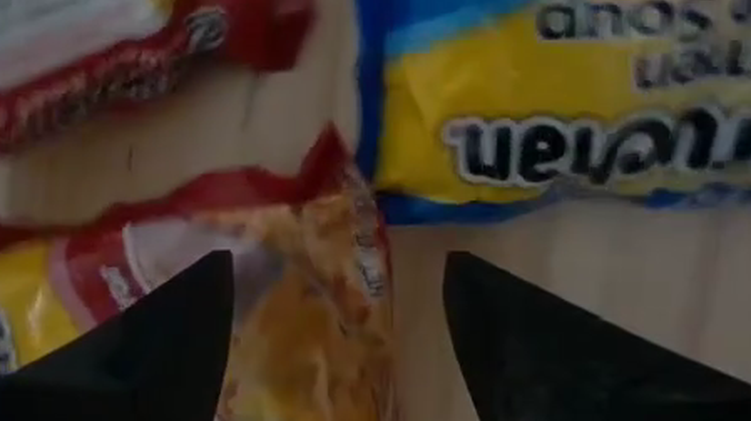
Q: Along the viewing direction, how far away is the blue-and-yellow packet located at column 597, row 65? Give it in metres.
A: 0.095 metres
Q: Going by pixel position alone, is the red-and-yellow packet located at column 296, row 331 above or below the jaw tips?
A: below
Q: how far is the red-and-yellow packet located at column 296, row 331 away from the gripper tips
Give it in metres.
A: 0.015 metres
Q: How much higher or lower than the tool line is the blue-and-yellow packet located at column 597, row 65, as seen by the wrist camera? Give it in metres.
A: up by 0.043 metres
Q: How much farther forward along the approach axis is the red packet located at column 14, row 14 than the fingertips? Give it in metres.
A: 0.013 metres
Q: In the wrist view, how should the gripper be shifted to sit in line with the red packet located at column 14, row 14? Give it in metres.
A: left by 0.066 metres and up by 0.051 metres
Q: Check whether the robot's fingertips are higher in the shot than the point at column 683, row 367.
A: yes
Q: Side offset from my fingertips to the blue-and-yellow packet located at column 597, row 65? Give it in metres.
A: right by 0.043 metres
